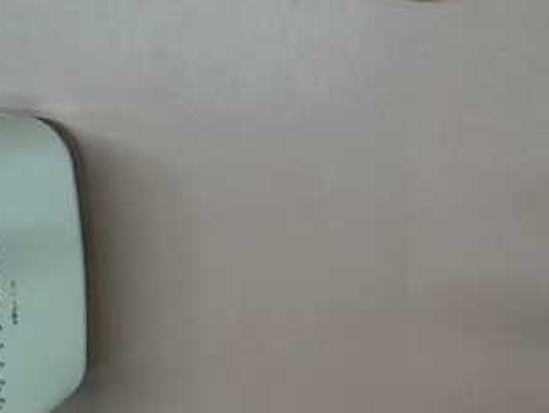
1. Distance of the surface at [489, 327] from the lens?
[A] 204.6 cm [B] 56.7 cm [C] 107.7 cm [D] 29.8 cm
[B]
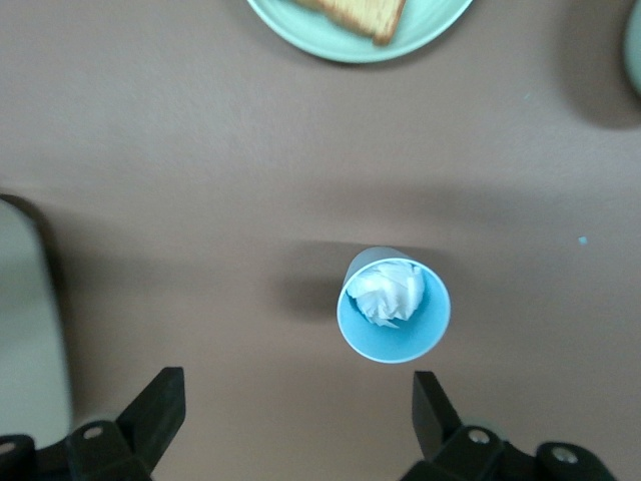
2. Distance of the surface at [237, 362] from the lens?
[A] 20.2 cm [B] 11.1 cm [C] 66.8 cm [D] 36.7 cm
[D]
